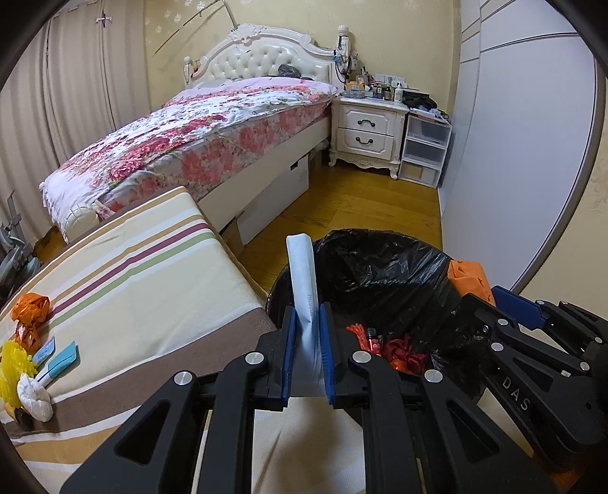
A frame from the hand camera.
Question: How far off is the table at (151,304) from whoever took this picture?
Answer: Approx. 0.159 m

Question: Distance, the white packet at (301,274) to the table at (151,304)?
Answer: Approx. 0.133 m

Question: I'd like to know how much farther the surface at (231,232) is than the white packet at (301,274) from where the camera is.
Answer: Approx. 0.837 m

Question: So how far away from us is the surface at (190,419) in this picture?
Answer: Approx. 0.049 m

